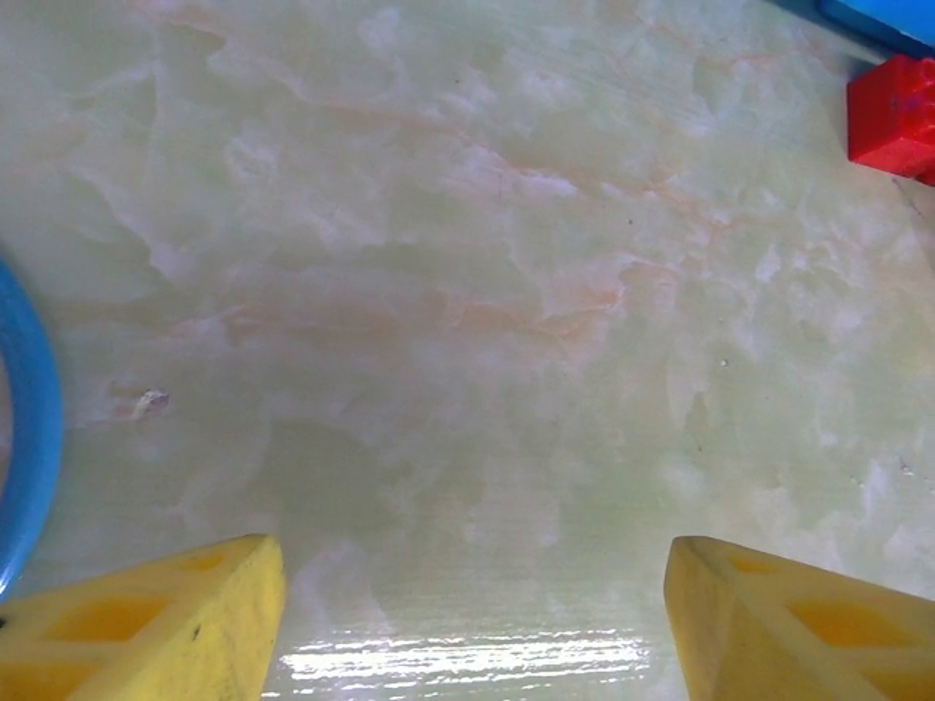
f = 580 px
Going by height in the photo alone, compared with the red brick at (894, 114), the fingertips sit lower.
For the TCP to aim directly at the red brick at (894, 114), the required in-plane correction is 14 centimeters to the right and 5 centimeters up.
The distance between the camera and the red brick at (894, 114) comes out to 20 centimeters.
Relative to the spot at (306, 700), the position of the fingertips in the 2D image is higher.
